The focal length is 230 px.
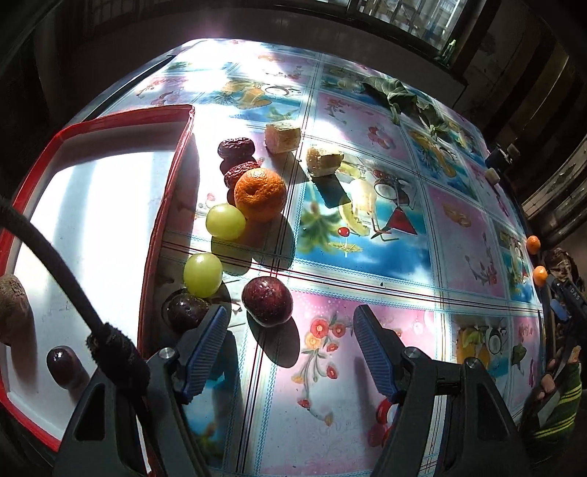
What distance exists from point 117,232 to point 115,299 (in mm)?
52

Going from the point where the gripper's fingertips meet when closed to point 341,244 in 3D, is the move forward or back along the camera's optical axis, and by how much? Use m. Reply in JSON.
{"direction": "forward", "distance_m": 0.037}

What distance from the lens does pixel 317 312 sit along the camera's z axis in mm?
141

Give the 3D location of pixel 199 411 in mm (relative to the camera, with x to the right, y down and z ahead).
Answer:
(-53, 95, 98)

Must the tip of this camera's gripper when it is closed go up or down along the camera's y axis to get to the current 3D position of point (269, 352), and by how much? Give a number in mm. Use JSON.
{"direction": "down", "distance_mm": 27}

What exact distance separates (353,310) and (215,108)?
0.260 metres

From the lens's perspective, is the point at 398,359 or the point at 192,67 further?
the point at 192,67

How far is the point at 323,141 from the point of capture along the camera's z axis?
0.221 m

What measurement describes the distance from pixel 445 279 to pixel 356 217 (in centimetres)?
10.5

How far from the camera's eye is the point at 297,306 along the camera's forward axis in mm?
140

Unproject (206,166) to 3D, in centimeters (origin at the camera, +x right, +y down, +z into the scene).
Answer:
(-7.4, -7.1, 17.8)

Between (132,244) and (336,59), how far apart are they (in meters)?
0.522

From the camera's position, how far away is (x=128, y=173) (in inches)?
6.19

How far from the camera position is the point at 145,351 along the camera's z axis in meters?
0.103

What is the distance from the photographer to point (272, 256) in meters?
0.152

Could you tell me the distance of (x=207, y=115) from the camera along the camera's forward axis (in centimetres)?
21.3

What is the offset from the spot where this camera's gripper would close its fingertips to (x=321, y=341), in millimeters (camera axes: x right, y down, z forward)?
(19, 23, 2)

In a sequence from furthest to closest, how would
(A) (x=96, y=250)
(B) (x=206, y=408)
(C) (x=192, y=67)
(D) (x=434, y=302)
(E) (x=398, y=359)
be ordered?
1. (C) (x=192, y=67)
2. (D) (x=434, y=302)
3. (A) (x=96, y=250)
4. (B) (x=206, y=408)
5. (E) (x=398, y=359)

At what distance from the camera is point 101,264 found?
0.120 metres

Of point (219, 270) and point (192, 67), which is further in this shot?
point (192, 67)

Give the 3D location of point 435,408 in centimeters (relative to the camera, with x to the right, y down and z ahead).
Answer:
(11.5, 12.7, 11.8)

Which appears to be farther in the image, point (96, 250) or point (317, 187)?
point (317, 187)

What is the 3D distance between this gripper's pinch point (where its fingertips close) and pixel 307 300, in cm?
1.6

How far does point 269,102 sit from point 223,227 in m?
0.200

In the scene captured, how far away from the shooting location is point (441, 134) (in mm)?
333

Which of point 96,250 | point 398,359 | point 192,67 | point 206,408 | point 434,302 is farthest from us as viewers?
point 192,67

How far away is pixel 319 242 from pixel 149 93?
13.17 inches
